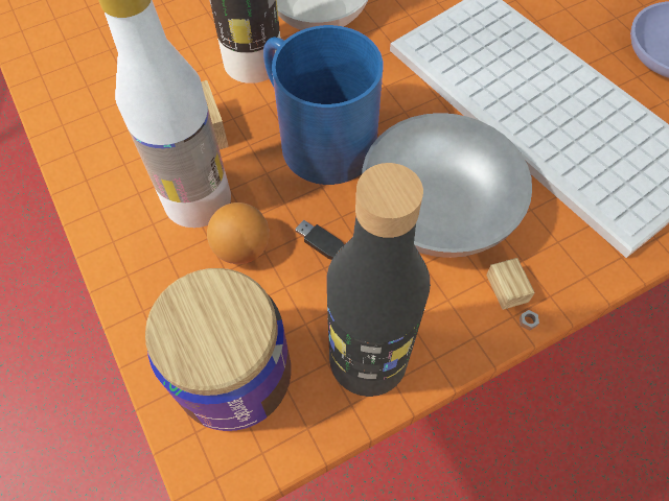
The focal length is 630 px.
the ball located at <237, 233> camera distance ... 486 millimetres
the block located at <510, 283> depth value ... 494 millimetres
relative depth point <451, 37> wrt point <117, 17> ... 264 millimetres
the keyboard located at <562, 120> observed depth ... 575 millimetres
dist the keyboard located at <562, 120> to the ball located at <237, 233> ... 313 millimetres
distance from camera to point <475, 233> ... 532 millimetres
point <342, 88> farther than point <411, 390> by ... 99 millimetres
